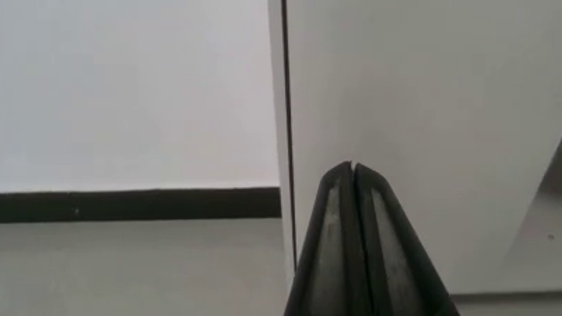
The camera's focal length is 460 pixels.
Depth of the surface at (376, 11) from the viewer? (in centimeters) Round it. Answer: About 33 cm from the camera.
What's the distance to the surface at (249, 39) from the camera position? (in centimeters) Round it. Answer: It's roughly 67 cm from the lens.
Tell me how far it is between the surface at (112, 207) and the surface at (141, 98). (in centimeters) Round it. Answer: Straight line: 24 cm.
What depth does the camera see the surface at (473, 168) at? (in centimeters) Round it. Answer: I'd say 43 cm.
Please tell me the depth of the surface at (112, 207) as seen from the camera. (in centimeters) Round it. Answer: Somewhere near 86 cm.
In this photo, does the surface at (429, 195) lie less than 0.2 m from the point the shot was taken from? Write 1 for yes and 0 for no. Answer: 0
